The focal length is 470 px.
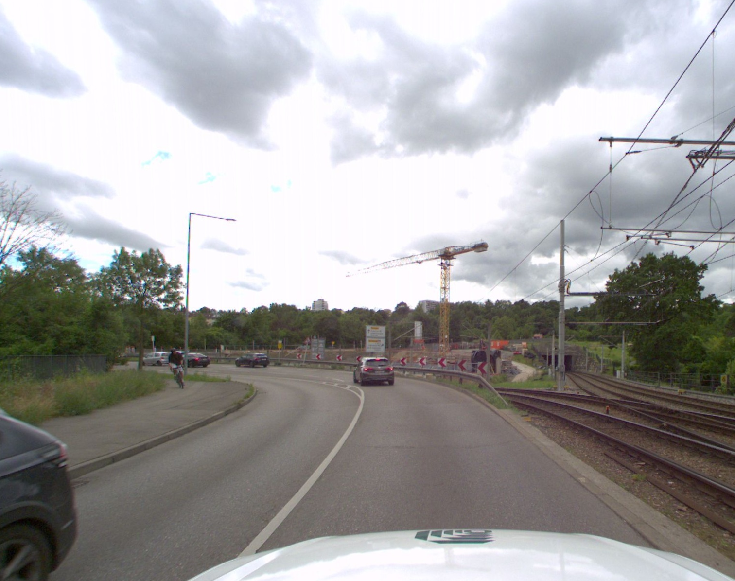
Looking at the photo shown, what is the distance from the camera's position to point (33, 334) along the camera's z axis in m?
25.4

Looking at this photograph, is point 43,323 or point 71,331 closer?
point 71,331

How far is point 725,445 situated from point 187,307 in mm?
32921

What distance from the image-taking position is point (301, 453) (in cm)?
813

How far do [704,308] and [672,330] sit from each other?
8495 millimetres

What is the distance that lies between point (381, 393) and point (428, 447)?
13.1m

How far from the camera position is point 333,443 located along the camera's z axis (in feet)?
29.5

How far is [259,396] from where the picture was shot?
70.5ft

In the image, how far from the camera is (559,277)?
104 ft

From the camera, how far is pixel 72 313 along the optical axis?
92.8ft

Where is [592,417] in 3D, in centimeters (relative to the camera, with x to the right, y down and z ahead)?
(715, 392, 1360)

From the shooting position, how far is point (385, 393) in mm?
20999

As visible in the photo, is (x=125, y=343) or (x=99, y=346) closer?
(x=99, y=346)

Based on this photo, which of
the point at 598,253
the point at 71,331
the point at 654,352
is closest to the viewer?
the point at 598,253

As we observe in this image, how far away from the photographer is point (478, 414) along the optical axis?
12603 mm

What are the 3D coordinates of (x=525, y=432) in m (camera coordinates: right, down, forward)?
(3.34, 2.93, 9.23)

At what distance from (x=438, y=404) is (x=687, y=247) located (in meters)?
8.97

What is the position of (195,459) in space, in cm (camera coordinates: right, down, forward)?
(-284, 285, 833)

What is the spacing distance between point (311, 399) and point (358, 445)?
10.7m

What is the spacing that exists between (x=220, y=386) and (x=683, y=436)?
2302cm

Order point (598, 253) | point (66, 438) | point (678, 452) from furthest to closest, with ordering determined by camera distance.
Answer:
1. point (598, 253)
2. point (678, 452)
3. point (66, 438)

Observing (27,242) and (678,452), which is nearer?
(678,452)

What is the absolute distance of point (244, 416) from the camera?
1412 centimetres
